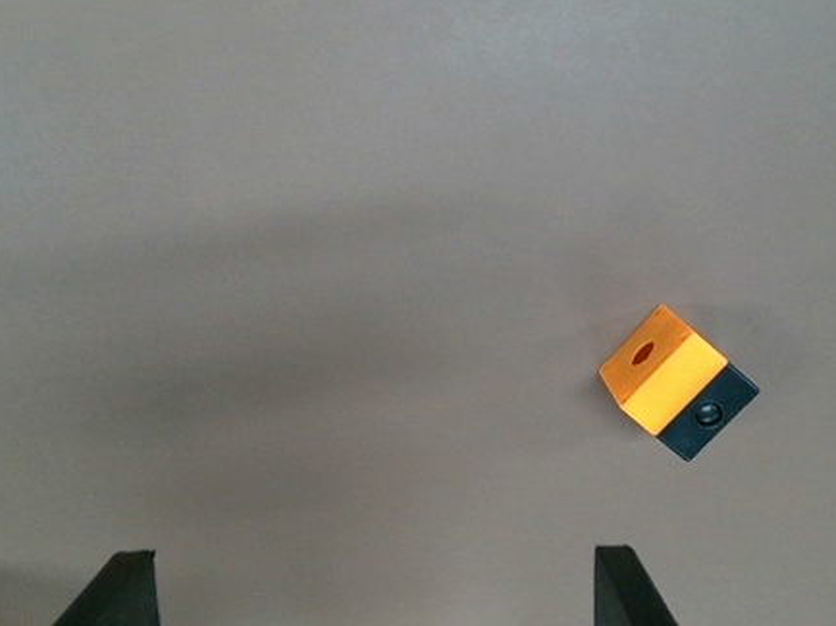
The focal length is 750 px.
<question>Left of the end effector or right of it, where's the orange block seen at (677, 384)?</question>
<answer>right</answer>
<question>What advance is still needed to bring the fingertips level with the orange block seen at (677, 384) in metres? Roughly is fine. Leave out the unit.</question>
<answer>0.33</answer>
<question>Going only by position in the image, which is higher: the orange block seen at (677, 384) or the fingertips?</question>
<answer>the orange block seen at (677, 384)</answer>
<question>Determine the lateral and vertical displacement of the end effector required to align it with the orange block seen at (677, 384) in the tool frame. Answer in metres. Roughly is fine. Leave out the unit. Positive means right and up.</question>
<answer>[0.18, -0.04]</answer>
